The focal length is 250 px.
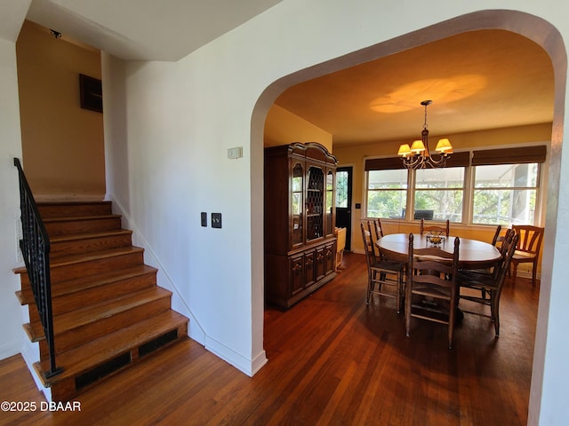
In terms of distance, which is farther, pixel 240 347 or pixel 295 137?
pixel 295 137

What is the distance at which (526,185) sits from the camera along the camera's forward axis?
4145 millimetres

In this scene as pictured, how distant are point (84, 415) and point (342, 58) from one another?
2590mm

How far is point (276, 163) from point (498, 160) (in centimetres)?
398

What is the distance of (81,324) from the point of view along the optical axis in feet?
6.11

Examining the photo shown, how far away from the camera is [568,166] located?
88 centimetres

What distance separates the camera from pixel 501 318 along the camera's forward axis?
9.07ft

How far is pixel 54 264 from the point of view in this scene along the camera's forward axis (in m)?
2.12

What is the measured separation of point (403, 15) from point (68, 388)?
285cm

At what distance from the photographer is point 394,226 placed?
17.5ft

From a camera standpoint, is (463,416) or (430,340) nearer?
(463,416)

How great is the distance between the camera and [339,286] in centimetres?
367

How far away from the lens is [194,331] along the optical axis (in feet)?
7.53

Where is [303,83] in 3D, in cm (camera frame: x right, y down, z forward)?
(20, -136, 261)

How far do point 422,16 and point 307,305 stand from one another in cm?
279

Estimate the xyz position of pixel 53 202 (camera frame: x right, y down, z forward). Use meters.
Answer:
(-2.63, -0.12, 2.83)

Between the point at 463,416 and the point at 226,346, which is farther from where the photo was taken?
the point at 226,346

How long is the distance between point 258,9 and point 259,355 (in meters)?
2.45

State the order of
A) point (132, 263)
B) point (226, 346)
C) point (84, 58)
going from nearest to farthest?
point (226, 346)
point (132, 263)
point (84, 58)

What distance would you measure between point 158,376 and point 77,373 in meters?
0.50

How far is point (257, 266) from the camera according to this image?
1886 millimetres

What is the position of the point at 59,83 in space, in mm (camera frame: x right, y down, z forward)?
(-3061, -1757, 3381)

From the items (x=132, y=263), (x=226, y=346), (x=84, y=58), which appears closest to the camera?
(x=226, y=346)
